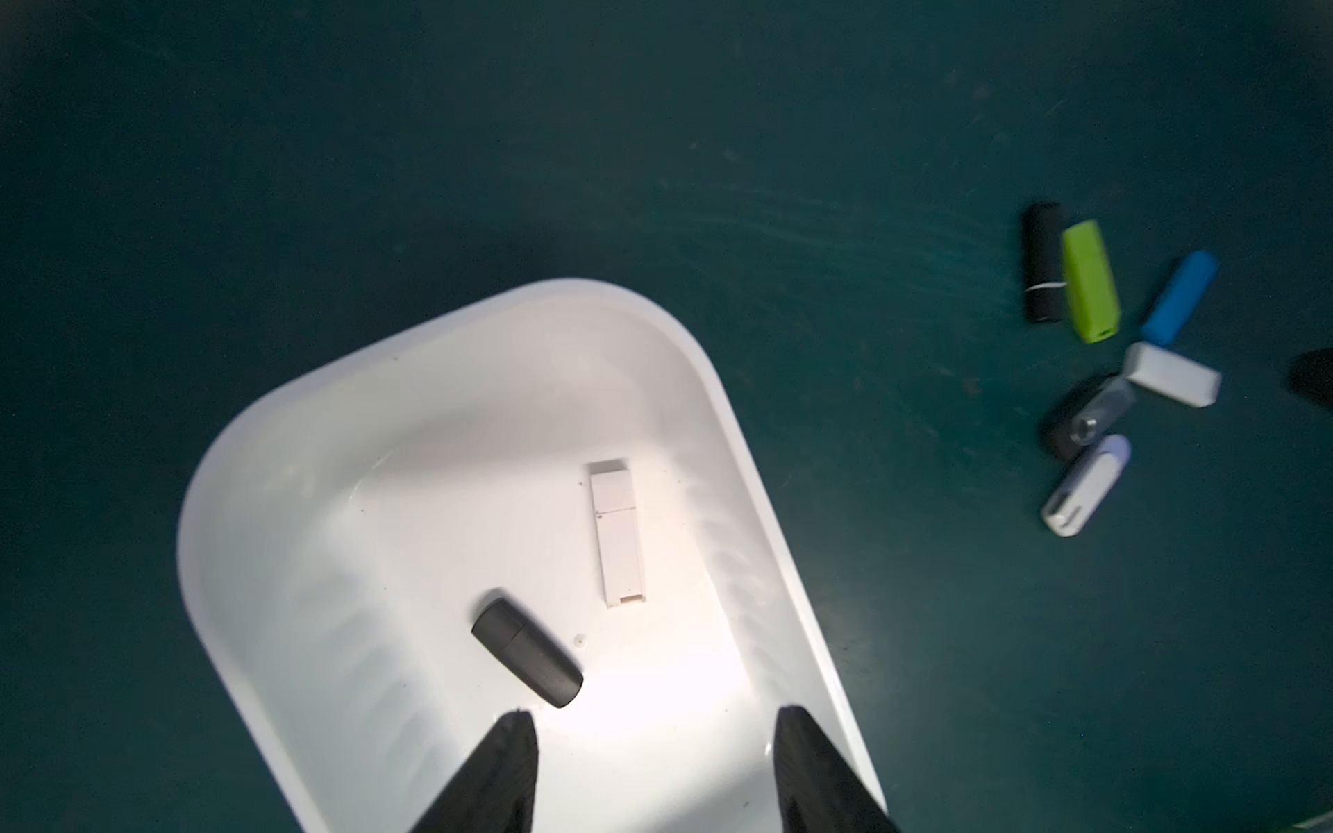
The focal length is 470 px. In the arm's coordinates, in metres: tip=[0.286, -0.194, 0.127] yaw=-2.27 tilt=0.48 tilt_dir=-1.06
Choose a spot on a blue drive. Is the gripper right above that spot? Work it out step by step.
Blue drive: pixel (1196, 270)
Spot straight below the gripper: (615, 554)
Gap right in the image ≈ 0.316 m
Gap up in the image ≈ 0.130 m
Image right, in the arm's axes = (cos(yaw), sin(yaw)) = (cos(-2.27), sin(-2.27)) = (-0.644, -0.765)
Image up, in the arm's axes = (-sin(yaw), cos(yaw)) = (0.765, -0.644)
Move = gap right * image right + gap up * image up = 0.316 * (-0.644, -0.765) + 0.130 * (0.765, -0.644) = (-0.104, -0.325) m
Target = tip + move = (0.286, -0.194) + (-0.104, -0.325) = (0.182, -0.519) m
Length of the move = sqrt((-0.104)^2 + (-0.325)^2) = 0.341 m
Lined up (within 0.02 m)? 0.341 >= 0.02, so no
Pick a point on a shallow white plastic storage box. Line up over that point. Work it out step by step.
Shallow white plastic storage box: pixel (386, 495)
Spot straight below the gripper: (615, 554)
Gap right in the image ≈ -0.091 m
Gap up in the image ≈ 0.026 m
Image right, in the arm's axes = (cos(yaw), sin(yaw)) = (cos(-2.27), sin(-2.27)) = (-0.644, -0.765)
Image up, in the arm's axes = (-sin(yaw), cos(yaw)) = (0.765, -0.644)
Move = gap right * image right + gap up * image up = -0.091 * (-0.644, -0.765) + 0.026 * (0.765, -0.644) = (0.078, 0.053) m
Target = tip + move = (0.286, -0.194) + (0.078, 0.053) = (0.364, -0.141) m
Length of the move = sqrt(0.078^2 + 0.053^2) = 0.094 m
Already lined up (within 0.02 m)? 0.094 >= 0.02, so no
